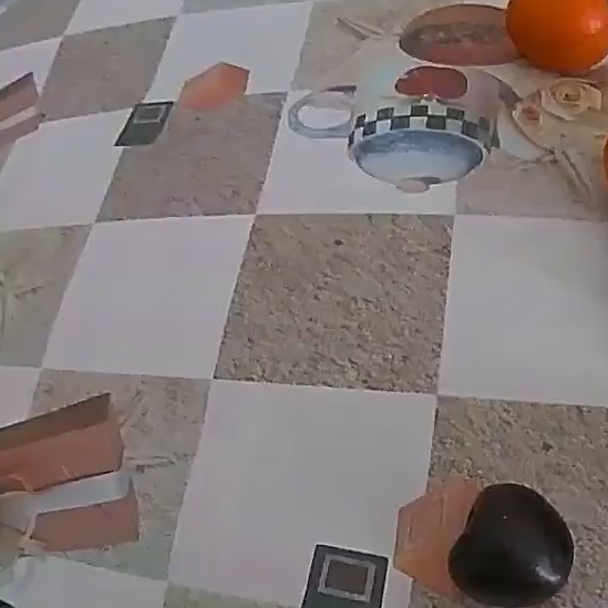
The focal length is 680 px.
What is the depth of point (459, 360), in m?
0.186
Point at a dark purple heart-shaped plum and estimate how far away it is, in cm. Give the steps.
Pixel: (508, 548)
Endpoints: (489, 605), (543, 497)
Span in pixels = √((543 − 489)² + (605 − 497)²) = 121 px
Physical span ≈ 2.7 cm
Distance = focal length × physical span / span in pixels = 680 × 2.7 / 121 = 15.2 cm
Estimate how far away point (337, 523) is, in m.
0.177
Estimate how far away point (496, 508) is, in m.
0.148
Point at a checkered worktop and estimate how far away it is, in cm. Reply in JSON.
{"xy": [291, 309], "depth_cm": 20.7}
